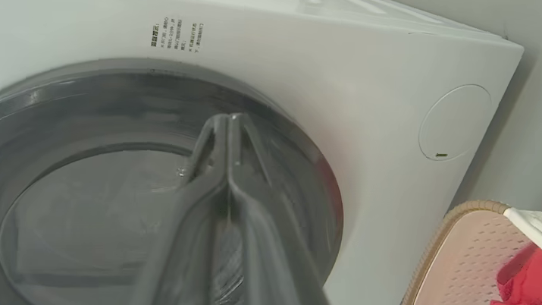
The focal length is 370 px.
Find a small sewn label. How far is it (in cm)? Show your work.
Location: (178, 33)
Edge pixels: (151, 30), (202, 37)
Span in the image = sqrt((202 - 151)^2 + (37 - 30)^2) = 51 px
Physical span: about 4.9 cm
Depth = focal length * physical span / span in the image = 370 * 4.9 / 51 = 35.5 cm
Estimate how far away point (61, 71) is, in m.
0.339
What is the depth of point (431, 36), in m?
0.420
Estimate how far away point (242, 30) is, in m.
0.369
